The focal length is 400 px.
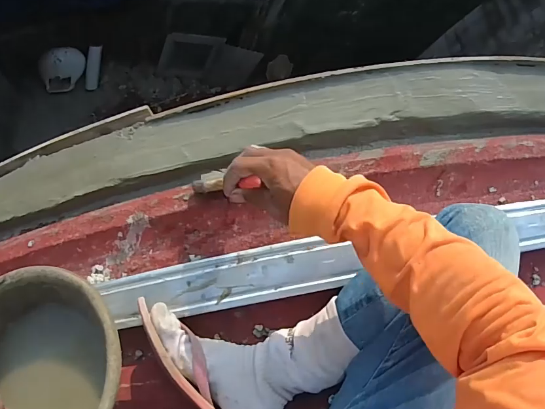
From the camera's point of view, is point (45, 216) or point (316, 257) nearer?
point (316, 257)

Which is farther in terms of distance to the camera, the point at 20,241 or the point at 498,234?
the point at 20,241

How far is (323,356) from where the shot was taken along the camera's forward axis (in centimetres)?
45.8

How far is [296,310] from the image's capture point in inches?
22.34

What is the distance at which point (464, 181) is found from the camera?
0.564 metres

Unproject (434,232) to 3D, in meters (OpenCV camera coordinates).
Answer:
(0.135, 0.021, 0.317)

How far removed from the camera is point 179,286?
0.549 m

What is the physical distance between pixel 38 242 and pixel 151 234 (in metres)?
0.209

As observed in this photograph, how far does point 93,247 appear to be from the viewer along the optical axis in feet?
1.986

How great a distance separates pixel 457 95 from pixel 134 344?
0.630m

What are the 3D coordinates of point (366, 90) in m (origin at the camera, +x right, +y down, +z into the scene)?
(0.136, -0.176, 0.584)

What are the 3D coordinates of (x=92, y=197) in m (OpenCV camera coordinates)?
(-0.298, -0.023, 0.620)

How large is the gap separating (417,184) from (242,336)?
0.344 m

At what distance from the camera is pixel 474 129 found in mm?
580

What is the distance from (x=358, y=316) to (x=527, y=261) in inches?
12.70

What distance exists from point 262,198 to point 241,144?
21.1cm

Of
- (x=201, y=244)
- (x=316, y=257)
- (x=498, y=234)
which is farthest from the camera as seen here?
(x=201, y=244)

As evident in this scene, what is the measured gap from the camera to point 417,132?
586 millimetres

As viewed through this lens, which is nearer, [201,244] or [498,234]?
[498,234]

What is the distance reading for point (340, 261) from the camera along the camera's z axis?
52.6cm

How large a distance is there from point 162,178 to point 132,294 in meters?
0.180

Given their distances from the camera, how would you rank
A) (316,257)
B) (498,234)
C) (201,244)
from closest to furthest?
(498,234) < (316,257) < (201,244)

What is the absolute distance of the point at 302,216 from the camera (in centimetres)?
37.1
